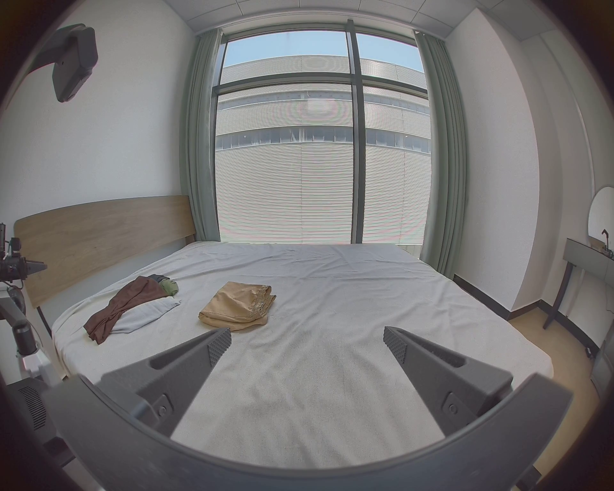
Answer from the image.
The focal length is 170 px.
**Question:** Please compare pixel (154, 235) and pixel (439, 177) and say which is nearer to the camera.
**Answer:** pixel (154, 235)

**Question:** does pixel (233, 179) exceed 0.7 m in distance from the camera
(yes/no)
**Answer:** yes

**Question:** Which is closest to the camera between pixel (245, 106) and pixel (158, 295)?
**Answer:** pixel (158, 295)

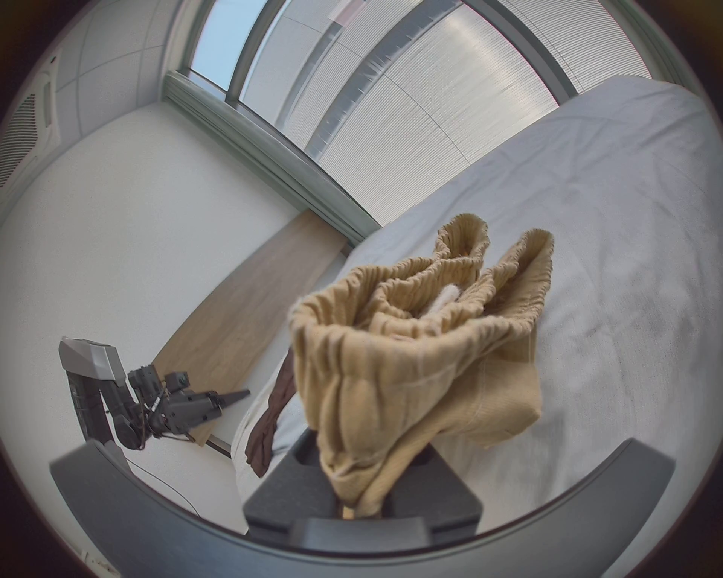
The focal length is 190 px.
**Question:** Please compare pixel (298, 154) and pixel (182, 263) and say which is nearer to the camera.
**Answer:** pixel (182, 263)

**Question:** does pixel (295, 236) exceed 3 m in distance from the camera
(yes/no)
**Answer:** no

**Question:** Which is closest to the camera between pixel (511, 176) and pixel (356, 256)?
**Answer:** pixel (511, 176)

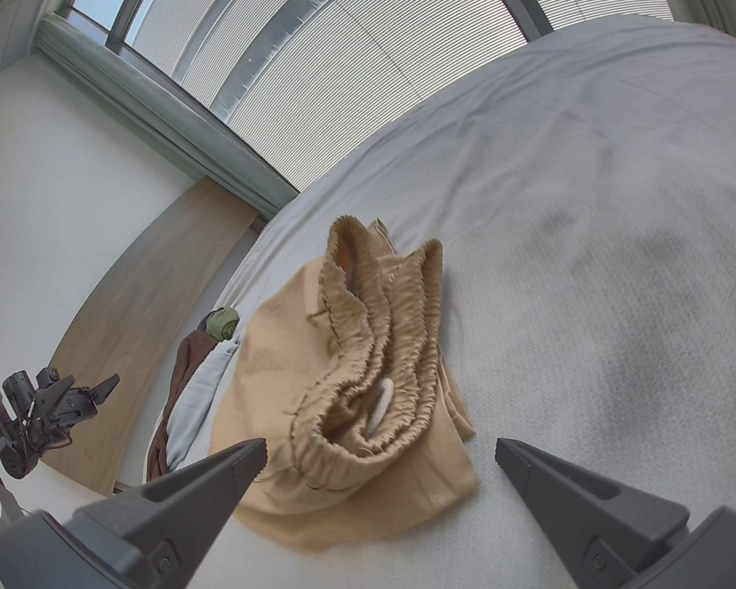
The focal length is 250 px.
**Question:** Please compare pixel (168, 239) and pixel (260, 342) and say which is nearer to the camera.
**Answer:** pixel (260, 342)

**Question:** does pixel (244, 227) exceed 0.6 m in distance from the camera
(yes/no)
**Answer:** yes

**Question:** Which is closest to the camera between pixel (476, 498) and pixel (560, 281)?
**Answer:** pixel (476, 498)

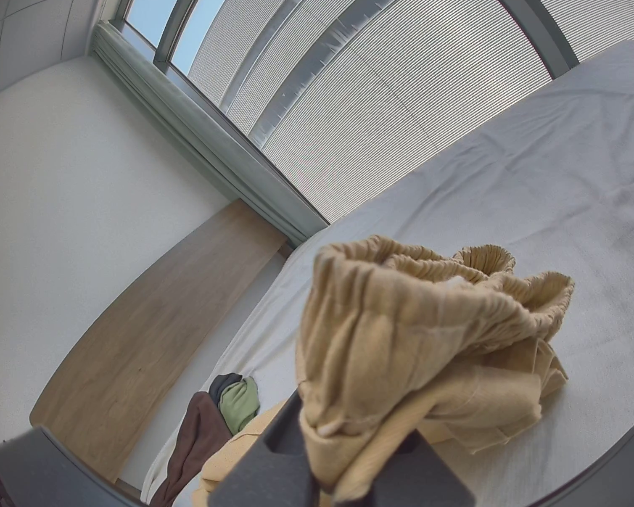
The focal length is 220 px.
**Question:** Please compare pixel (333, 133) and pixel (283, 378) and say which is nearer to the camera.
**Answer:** pixel (283, 378)

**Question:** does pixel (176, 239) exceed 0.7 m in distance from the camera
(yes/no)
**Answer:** yes

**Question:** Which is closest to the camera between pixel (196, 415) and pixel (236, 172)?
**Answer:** pixel (196, 415)

